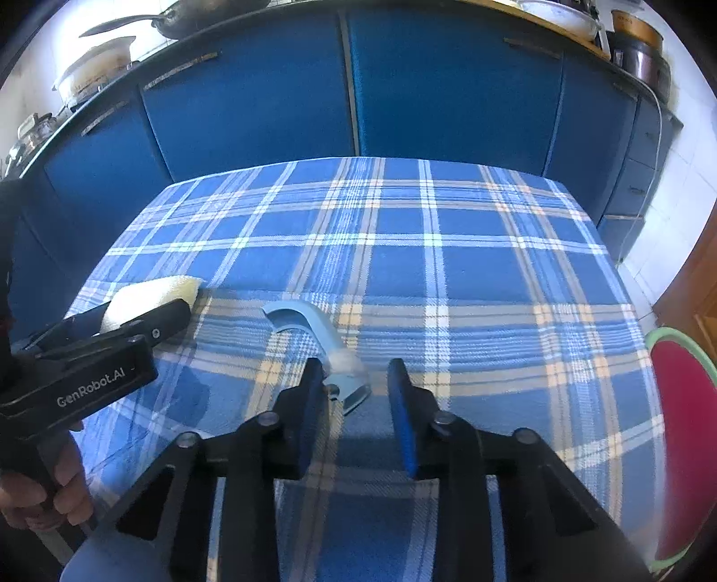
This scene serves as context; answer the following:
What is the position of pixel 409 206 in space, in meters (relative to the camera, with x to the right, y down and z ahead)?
(0.045, -0.075, 0.217)

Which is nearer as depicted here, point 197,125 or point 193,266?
point 193,266

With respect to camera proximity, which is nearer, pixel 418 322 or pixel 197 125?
pixel 418 322

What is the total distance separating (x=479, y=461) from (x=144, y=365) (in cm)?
12.1

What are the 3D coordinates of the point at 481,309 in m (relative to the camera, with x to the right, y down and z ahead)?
(0.073, 0.008, 0.146)

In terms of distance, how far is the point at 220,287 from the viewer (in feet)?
0.597

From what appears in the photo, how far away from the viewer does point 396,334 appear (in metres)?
0.143

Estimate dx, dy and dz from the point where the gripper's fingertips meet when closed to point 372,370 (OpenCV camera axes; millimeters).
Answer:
(7, 0, 3)

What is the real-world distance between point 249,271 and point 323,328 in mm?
89

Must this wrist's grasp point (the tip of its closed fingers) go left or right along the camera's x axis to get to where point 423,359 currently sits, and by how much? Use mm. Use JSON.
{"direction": "right", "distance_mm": 33}

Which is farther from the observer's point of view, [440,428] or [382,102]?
[382,102]

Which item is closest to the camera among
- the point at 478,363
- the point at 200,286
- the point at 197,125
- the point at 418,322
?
the point at 478,363

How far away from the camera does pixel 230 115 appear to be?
0.370 meters

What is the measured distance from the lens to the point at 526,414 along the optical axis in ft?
0.343

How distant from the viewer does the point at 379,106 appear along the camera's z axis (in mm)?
400

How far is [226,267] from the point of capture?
0.195 meters

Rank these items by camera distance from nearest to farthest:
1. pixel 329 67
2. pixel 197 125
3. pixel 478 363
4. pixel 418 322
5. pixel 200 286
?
pixel 478 363 → pixel 418 322 → pixel 200 286 → pixel 329 67 → pixel 197 125

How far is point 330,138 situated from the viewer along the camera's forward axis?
441 mm

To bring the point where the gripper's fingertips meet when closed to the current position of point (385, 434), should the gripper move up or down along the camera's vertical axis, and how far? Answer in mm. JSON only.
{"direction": "down", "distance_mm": 25}

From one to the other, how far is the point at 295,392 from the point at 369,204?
17.6cm

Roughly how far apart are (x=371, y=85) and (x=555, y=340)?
1.519ft

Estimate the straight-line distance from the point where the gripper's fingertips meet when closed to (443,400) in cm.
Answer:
4.3

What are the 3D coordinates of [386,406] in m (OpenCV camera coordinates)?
(0.015, 0.051, 0.120)

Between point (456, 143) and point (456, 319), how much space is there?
0.478 m

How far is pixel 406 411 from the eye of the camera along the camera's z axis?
0.276ft

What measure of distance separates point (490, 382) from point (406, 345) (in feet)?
0.156

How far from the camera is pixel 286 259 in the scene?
19.0 centimetres
